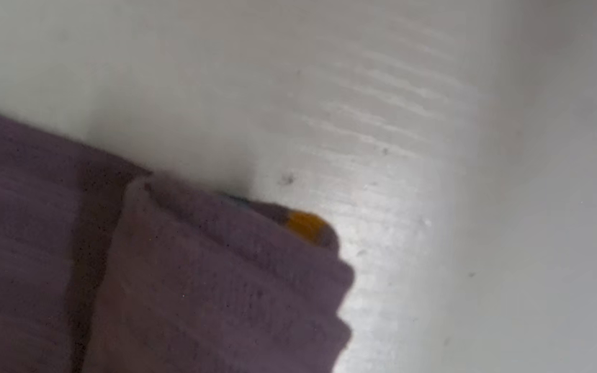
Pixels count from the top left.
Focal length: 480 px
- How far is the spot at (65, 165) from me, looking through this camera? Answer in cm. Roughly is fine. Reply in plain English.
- Along the camera's viewing axis, the spot at (65, 165) is 10 cm out.
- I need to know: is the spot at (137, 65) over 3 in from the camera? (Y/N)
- Y
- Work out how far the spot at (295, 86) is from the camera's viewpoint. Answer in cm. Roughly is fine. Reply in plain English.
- In camera coordinates, the spot at (295, 86) has a depth of 12 cm.
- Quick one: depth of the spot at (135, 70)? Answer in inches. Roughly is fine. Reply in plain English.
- The z-distance from the camera to the spot at (135, 70) is 4 in.
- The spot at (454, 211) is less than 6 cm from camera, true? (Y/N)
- N
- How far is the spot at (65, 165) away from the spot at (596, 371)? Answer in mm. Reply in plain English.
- As the crow flies, the spot at (65, 165) to the spot at (596, 371) is 162 mm.
